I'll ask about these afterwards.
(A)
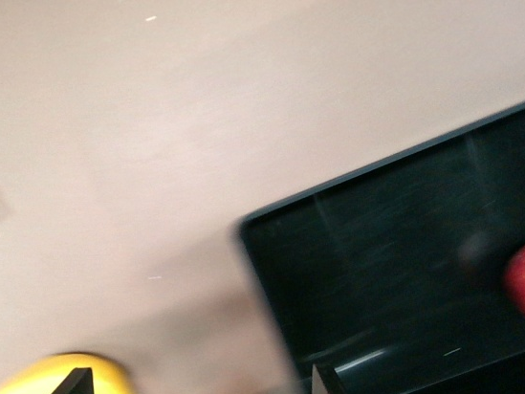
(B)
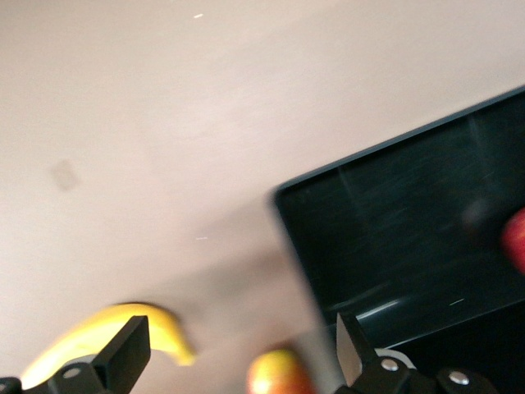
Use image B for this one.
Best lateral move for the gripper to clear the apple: left.
